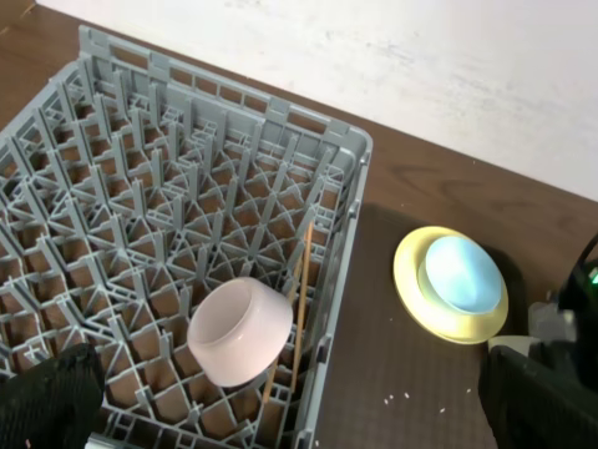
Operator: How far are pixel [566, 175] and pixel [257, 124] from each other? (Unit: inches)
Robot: 23.2 inches
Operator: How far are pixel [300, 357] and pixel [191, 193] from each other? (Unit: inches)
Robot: 10.7 inches
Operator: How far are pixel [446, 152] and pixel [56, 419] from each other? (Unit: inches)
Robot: 31.1 inches
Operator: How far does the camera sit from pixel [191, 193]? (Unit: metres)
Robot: 0.578 metres
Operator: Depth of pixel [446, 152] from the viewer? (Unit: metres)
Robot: 0.779 metres
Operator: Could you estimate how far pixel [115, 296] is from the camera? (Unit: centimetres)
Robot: 48.3 centimetres
